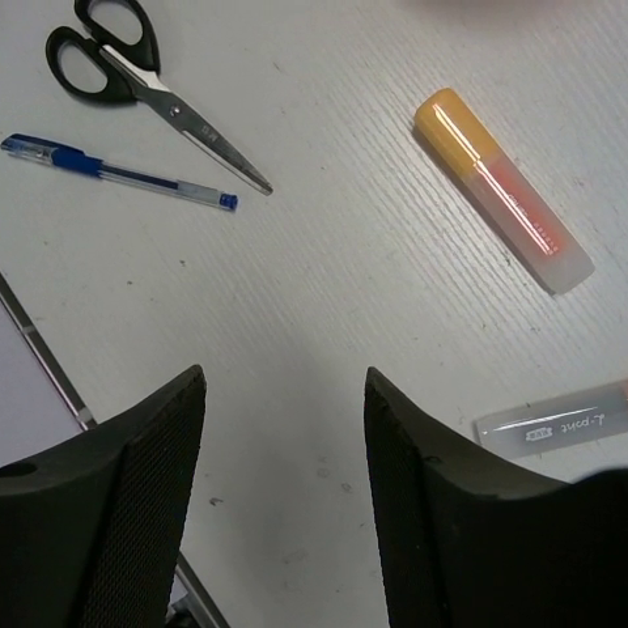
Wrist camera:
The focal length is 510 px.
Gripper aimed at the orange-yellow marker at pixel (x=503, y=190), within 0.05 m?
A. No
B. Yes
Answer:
A
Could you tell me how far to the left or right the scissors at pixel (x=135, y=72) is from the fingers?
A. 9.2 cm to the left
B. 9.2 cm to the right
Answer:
A
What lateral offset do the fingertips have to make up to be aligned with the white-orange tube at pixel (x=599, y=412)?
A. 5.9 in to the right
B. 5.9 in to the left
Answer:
A
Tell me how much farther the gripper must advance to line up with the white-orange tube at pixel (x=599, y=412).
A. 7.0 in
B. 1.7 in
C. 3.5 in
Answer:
B
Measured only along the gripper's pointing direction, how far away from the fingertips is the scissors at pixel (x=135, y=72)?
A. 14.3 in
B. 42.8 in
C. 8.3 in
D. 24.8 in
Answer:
C
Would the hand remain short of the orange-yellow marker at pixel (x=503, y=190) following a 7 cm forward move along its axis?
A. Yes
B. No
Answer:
A
